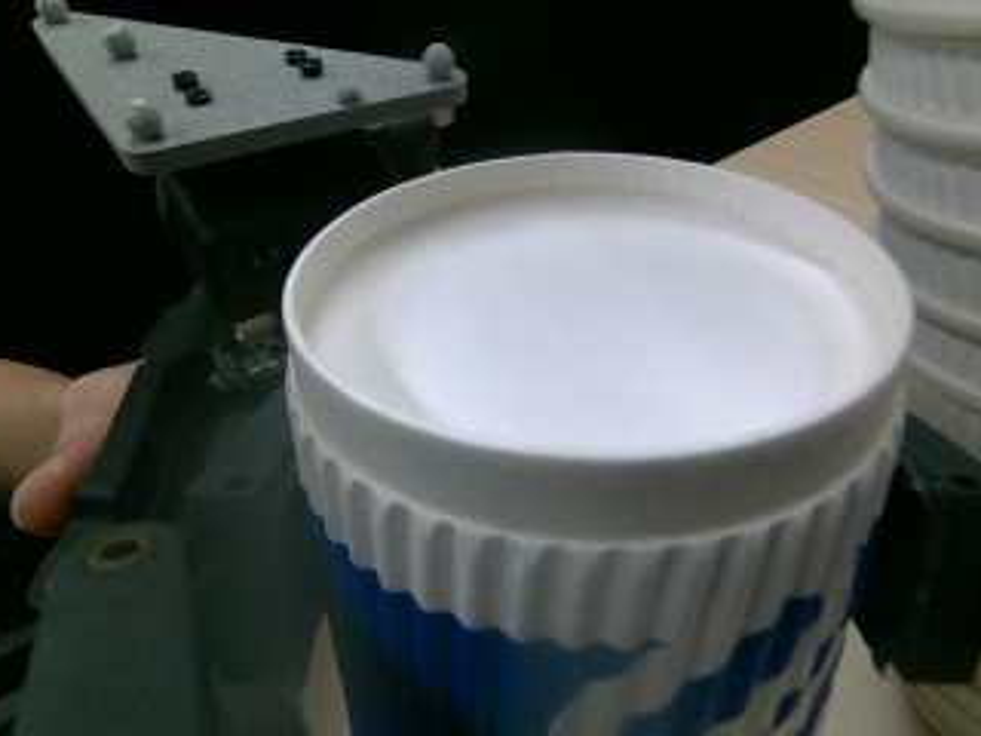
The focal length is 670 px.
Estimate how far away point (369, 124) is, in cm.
13.2
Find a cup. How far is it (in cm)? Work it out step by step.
Pixel: (599, 329)
Edges: (295, 444), (896, 444)
Size in pixels = 896 - 295 = 601 px
Actual size ≈ 5.6 cm
Distance from the camera = focal length * actual size / size in pixels = 670 * 5.6 / 601 = 6.2 cm
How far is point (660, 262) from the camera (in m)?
0.07
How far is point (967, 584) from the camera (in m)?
0.07
